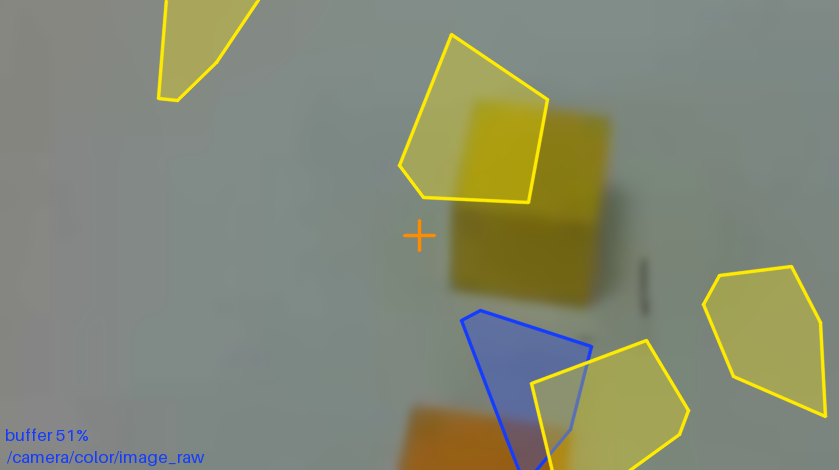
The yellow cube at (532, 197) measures 1.6 in across.
